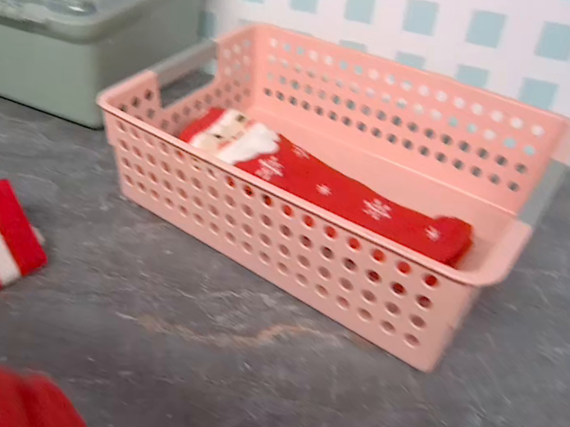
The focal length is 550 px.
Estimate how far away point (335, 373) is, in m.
0.338
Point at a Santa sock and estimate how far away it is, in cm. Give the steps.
Location: (226, 132)
Endpoints: (198, 119), (466, 251)
Apparent size = sqrt((466 - 198)^2 + (251 - 119)^2) = 299 px
Physical size: about 24.7 cm
Depth = focal length * physical size / apparent size = 550 * 24.7 / 299 = 45.4 cm
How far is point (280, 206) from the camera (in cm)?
33.9
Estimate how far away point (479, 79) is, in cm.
56.0
